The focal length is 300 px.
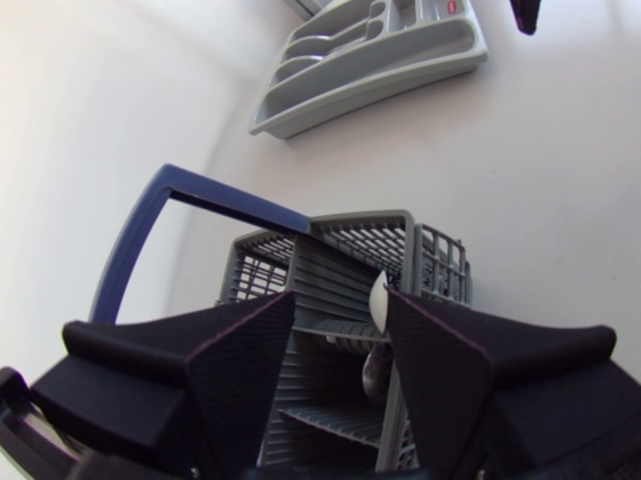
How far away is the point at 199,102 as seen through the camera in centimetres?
67.5

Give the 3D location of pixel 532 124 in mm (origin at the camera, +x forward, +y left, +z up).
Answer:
(205, -186, 99)

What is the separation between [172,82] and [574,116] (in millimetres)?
792

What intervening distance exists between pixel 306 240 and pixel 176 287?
0.511 metres

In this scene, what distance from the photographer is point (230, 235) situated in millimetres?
484

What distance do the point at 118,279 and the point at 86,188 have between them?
1.861 ft

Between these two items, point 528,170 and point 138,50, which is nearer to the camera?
point 528,170

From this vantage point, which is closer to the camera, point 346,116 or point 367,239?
point 367,239

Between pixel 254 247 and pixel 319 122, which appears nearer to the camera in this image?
pixel 254 247

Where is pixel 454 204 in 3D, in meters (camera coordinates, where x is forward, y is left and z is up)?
(0.241, -0.115, 0.029)

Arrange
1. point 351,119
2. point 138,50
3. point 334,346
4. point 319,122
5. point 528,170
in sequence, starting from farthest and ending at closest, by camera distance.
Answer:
point 138,50
point 319,122
point 351,119
point 528,170
point 334,346

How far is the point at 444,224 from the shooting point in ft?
0.795

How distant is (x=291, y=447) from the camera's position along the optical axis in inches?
5.98

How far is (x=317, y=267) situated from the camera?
0.584 ft

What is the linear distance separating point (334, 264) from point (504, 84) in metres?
0.249

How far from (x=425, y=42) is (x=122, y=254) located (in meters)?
0.383

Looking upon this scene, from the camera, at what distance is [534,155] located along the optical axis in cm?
19.8

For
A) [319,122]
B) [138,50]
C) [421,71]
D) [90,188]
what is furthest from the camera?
[138,50]

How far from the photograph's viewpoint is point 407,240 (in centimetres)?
13.1

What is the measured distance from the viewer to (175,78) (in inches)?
24.40

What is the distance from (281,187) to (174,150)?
1.229ft

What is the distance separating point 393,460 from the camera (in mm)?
99

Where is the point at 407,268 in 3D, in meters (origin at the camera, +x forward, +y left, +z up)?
(0.128, -0.038, -0.013)
